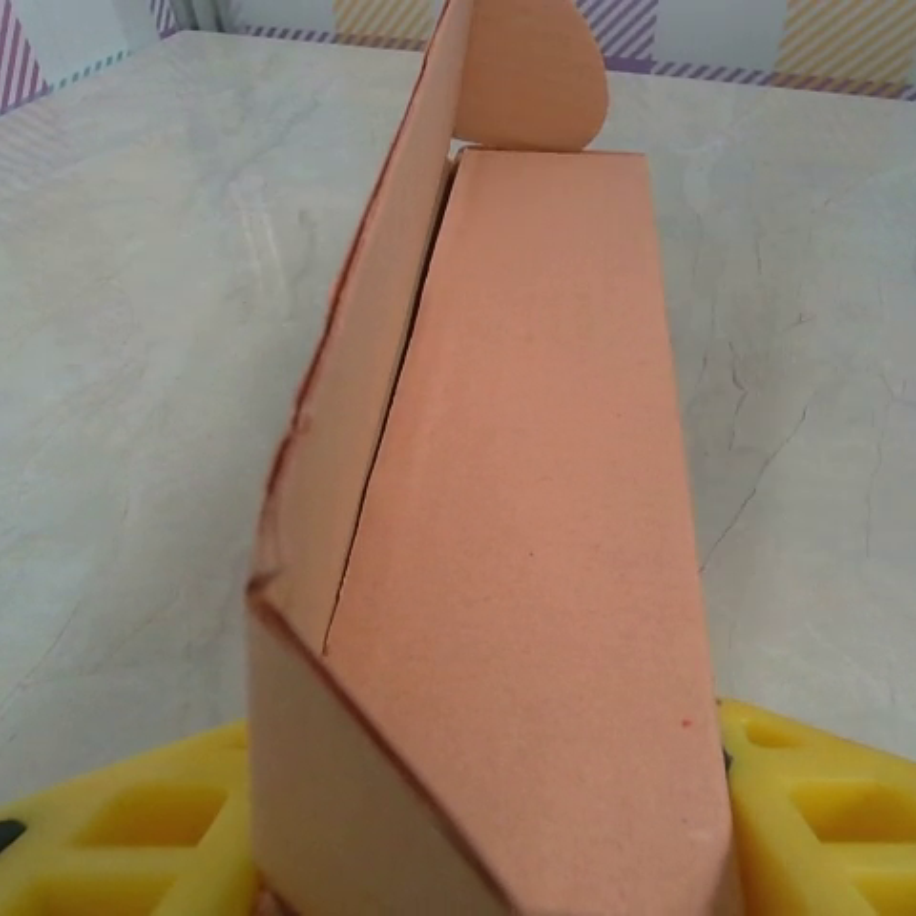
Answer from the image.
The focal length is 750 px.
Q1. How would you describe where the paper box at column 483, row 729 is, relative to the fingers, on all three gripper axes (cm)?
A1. 0 to the left, 2 up, 2 back

